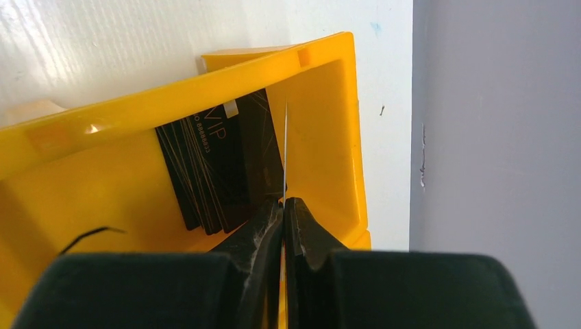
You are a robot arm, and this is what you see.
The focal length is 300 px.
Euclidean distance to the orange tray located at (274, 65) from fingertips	7 centimetres
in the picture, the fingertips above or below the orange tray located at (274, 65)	below
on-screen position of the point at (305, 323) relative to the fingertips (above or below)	below
